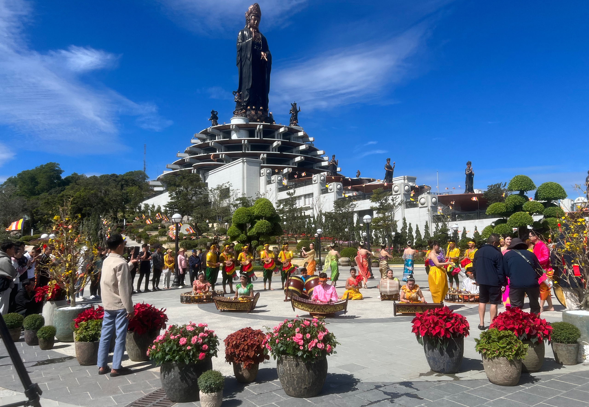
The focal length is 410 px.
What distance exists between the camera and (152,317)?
616cm

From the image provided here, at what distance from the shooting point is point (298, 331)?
15.3ft

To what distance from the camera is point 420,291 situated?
10359 mm

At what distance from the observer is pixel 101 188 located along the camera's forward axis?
56469 millimetres

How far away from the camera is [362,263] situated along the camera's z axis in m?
14.8

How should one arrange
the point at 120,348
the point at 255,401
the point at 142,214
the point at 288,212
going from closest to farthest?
the point at 255,401 < the point at 120,348 < the point at 288,212 < the point at 142,214

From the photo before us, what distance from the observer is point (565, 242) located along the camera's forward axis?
693cm

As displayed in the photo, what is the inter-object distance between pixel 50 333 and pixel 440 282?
8.18m

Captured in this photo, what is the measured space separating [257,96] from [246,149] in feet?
38.1

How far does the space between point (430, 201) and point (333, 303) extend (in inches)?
1206

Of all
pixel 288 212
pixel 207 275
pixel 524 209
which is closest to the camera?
pixel 207 275

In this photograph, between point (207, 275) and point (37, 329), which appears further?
point (207, 275)

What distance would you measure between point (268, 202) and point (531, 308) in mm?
19680

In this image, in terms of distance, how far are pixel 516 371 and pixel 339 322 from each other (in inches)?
182

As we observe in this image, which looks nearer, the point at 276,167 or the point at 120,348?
the point at 120,348

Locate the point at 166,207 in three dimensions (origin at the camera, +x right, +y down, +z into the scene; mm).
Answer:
(-18319, 512, 58312)

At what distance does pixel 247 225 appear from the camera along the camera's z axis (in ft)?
85.7

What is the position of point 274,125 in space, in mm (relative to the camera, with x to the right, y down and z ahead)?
(-3644, -13898, 72688)

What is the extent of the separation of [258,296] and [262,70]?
68203 mm

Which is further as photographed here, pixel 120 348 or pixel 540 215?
pixel 540 215

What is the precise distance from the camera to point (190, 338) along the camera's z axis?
4676 millimetres

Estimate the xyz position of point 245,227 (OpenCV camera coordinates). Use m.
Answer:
(-3.12, 1.52, 25.92)

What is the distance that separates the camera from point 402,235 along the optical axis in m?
35.4
